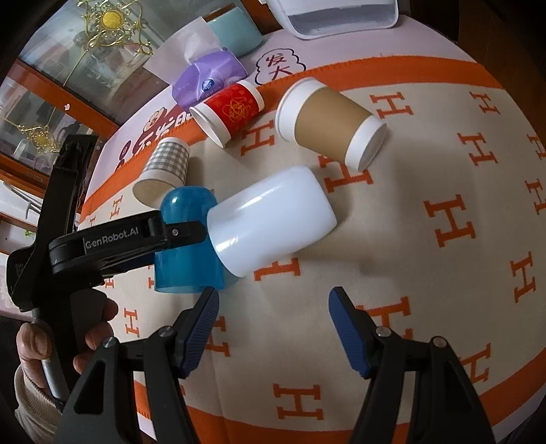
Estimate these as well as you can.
Q1. If each object's y is its pixel distance from the top edge of the image, which is nearer zero, the white cup located at column 283, row 213 or the purple tissue pack?
1. the white cup
2. the purple tissue pack
A1. 2

Q2. Told to pick the object farther left in the photo, which should the robot choose: the blue cup located at column 188, row 268 or the white cup located at column 283, row 213?
1. the white cup
2. the blue cup
A2. 2

Q3. Sorting the purple tissue pack and the blue cup located at column 188, row 268 by pixel row counted from the top, largest first, which ends up first in the list: the blue cup located at column 188, row 268 or the purple tissue pack?
1. the purple tissue pack
2. the blue cup
A3. 2

Q4. For a viewer looking at a mirror reflection of this photo, which item sits on the right-hand side, the white cup located at column 283, row 213 or the blue cup located at column 188, row 268?
1. the blue cup
2. the white cup
A4. 1

